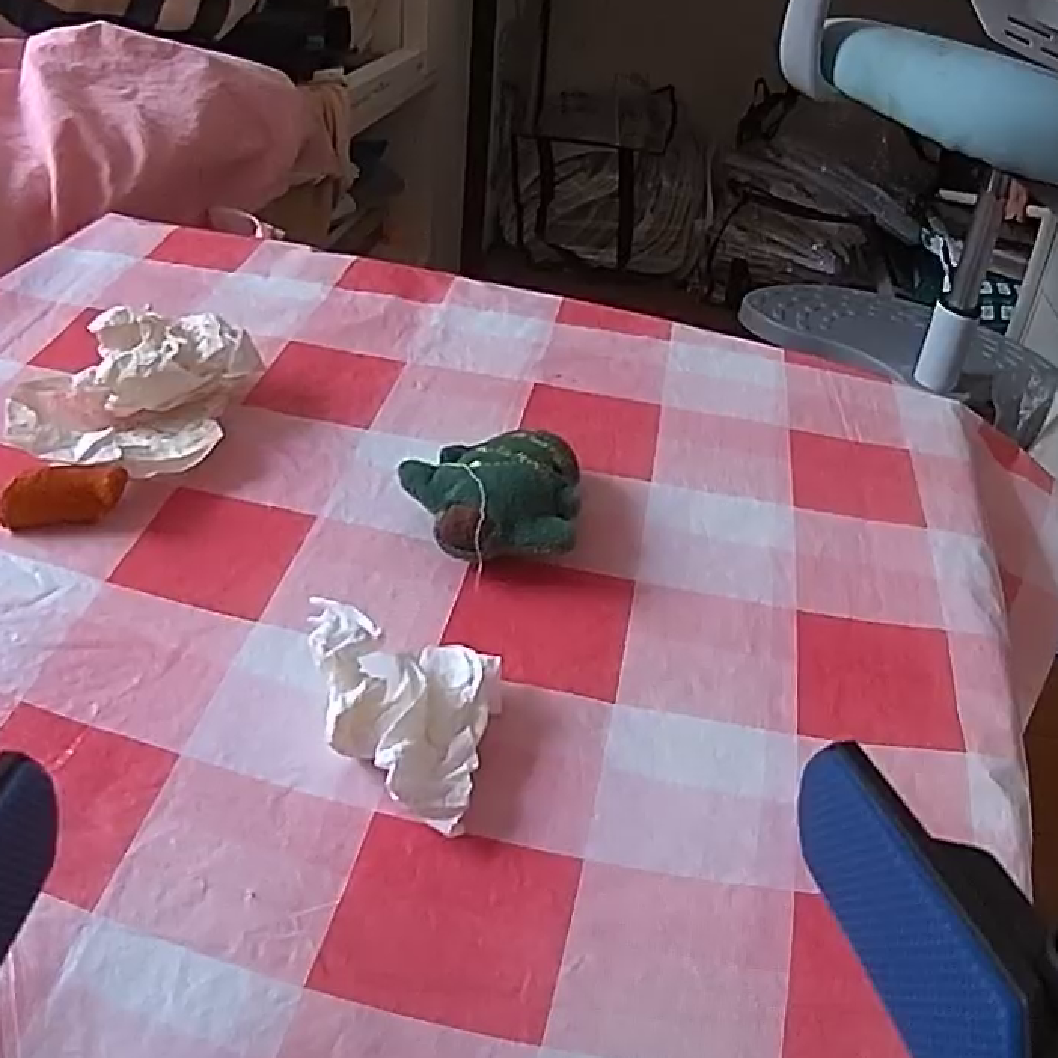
### Which of the green plush toy and the small white tissue near (406, 713) is at the greater distance from the camera?
green plush toy

### The green plush toy: how wide (centimetres)? Leave out the unit.
5.5

